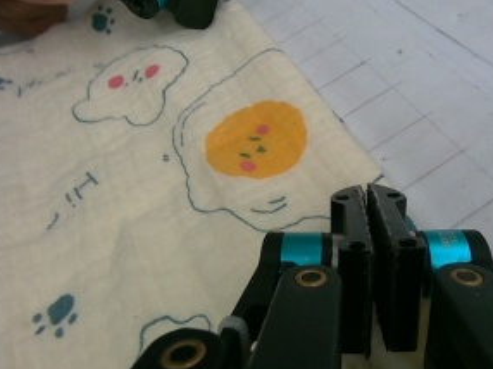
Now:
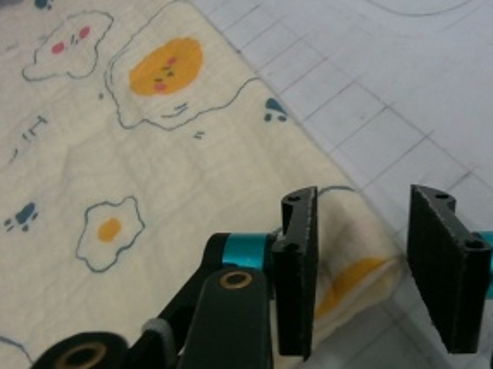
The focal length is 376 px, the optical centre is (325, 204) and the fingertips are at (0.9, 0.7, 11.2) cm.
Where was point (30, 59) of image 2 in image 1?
[82, 92]
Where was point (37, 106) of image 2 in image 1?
[86, 156]
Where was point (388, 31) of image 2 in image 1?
out of view
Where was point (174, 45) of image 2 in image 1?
[266, 109]
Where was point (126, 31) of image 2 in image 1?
[204, 80]
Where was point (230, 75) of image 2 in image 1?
[345, 171]
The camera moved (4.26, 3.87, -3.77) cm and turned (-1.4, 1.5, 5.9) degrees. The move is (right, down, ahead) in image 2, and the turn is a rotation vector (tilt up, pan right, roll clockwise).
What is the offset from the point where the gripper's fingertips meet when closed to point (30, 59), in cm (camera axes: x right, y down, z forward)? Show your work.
Match in image 1: (82, 92)
Lens distortion: small
With the camera's turn undone = (82, 92) rotated by (1.4, -1.5, -5.9) degrees = (55, 107)
Parallax in y = 107 - 59 = 48 px
Pixels from centre = 107 - 204 = -97 px
Depth = (focal length · move down - pixels from centre · move ahead) / parallax = (376 · 3.87 - (-97) · (-3.77)) / 48 = (1455.12 - 365.69) / 48 = 1089.43 / 48 = 22.7 cm
Right of the camera ≈ -18.0 cm
Down from the camera ≈ -8.9 cm
Offset = (right, down, depth) - fingertips = (-18.0, -8.9, 22.7) - (0.9, 0.7, 11.2) = (-18.9, -9.6, 11.5) cm
Is that point where the fingertips would close? no
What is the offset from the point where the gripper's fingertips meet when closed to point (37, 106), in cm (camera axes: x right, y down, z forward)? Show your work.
Match in image 1: (86, 156)
Lens distortion: small
With the camera's turn undone = (86, 156) rotated by (1.4, -1.5, -5.9) degrees = (67, 172)
Parallax in y = 172 - 106 = 66 px
Pixels from centre = 172 - 204 = -32 px
Depth = (focal length · move down - pixels from centre · move ahead) / parallax = (376 · 3.87 - (-32) · (-3.77)) / 66 = (1455.12 - 120.64) / 66 = 1334.48 / 66 = 20.2 cm
Right of the camera ≈ -15.6 cm
Down from the camera ≈ -5.4 cm
Offset = (right, down, depth) - fingertips = (-15.6, -5.4, 20.2) - (0.9, 0.7, 11.2) = (-16.5, -6.1, 9.0) cm
Is that point where the fingertips would close? no
